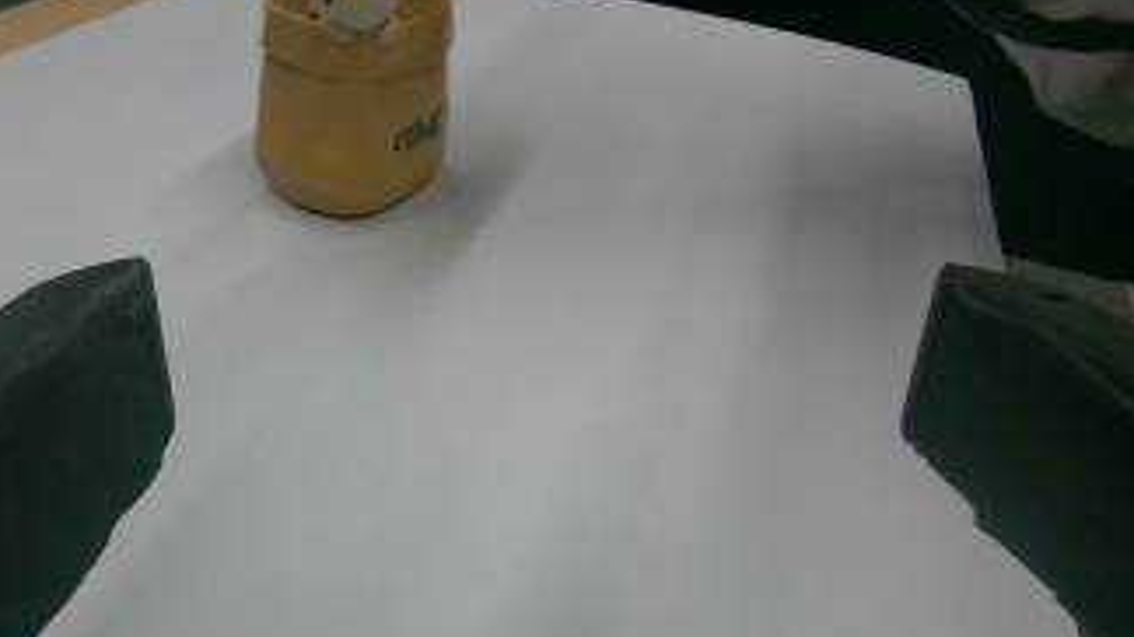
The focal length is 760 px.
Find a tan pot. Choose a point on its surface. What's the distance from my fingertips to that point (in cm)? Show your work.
Where the fingertips would meet: pixel (550, 332), depth ≈ 11.2 cm
Tan pot: pixel (351, 113), depth ≈ 28.8 cm
Forward = object depth - fingertip depth = 28.8 - 11.2 = 17.6 cm
Right of the fingertips ≈ -6.0 cm
Down from the fingertips ≈ -8.0 cm
Total distance = √(forward² + right² + down²) = √(17.6² + (-6.0)² + (-8.0)²) = 20.2 cm
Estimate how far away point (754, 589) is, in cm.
20.1
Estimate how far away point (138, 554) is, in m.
0.19
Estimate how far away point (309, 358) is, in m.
0.25
